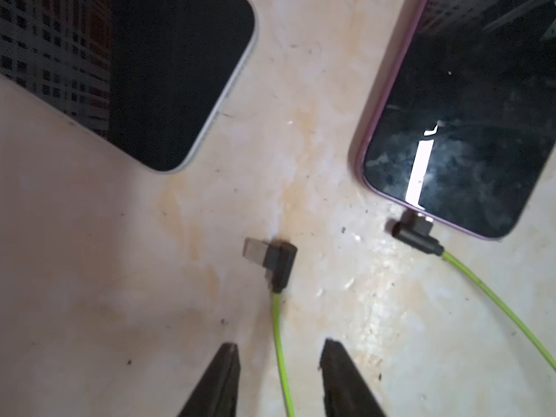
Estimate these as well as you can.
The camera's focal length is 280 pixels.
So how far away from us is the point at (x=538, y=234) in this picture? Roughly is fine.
approximately 5 in
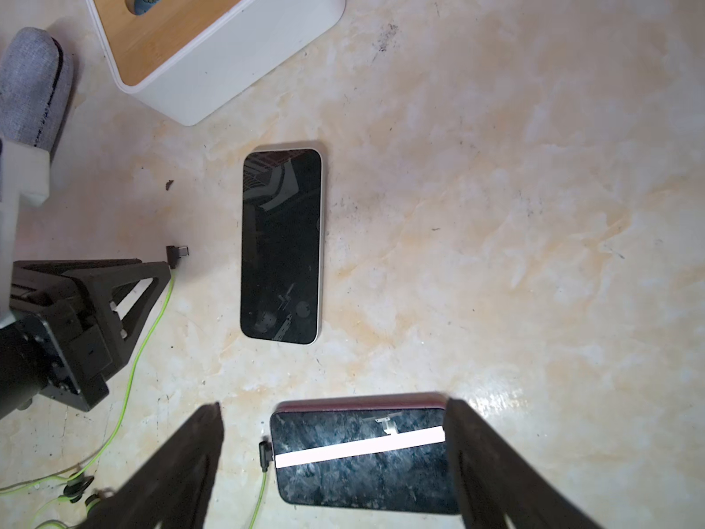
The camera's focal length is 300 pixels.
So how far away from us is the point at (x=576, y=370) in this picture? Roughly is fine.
approximately 8 in
